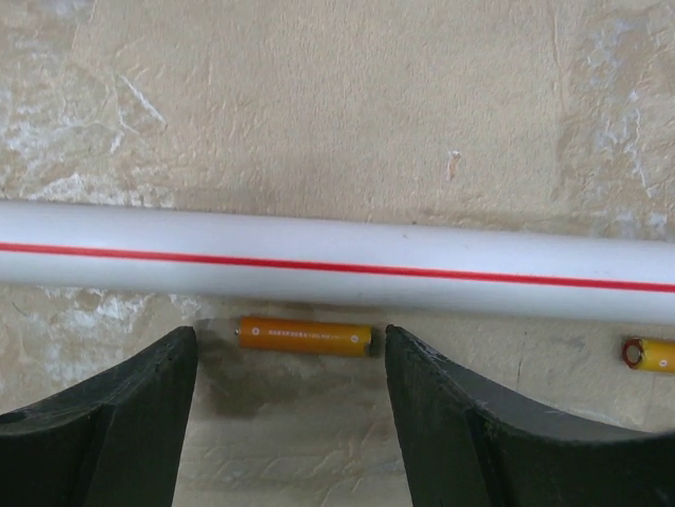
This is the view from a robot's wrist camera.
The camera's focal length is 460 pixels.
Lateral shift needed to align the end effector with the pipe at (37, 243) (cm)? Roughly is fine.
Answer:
Approximately 7 cm to the left.
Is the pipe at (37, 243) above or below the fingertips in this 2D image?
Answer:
In the 2D image, the pipe at (37, 243) is above the fingertips.
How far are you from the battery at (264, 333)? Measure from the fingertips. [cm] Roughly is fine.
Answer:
1 cm.
